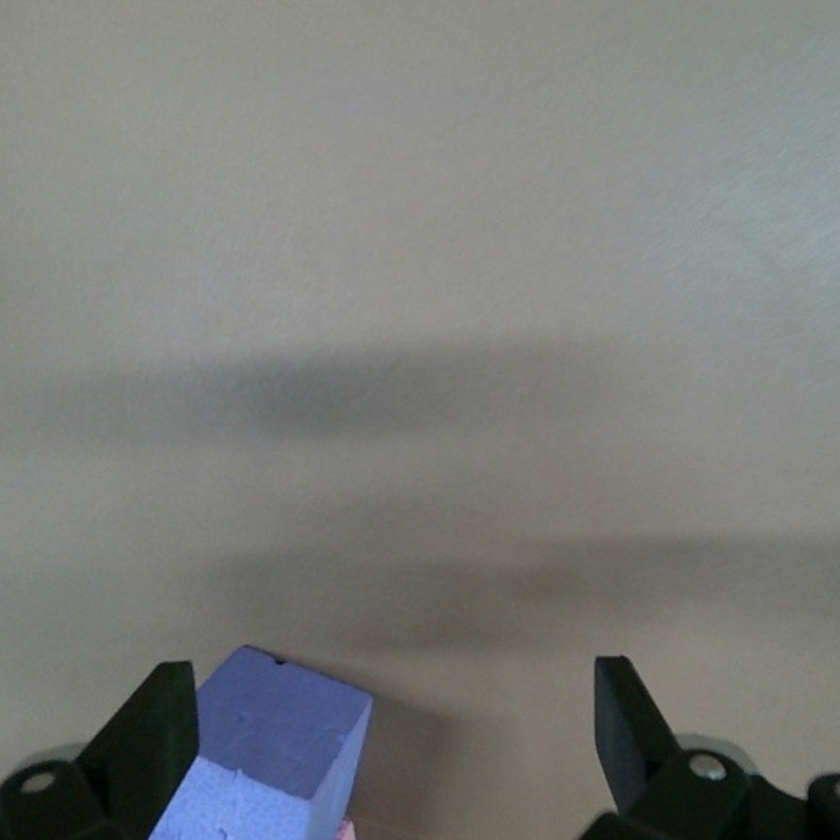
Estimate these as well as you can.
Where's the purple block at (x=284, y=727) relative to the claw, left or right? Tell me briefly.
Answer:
Going by the photo, left.
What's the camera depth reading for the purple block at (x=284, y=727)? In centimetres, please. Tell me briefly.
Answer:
Looks like 23.1 centimetres.
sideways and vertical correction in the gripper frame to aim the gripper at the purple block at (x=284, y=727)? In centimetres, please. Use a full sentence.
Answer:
It's 4.3 centimetres left and 5.2 centimetres down in the gripper's frame.
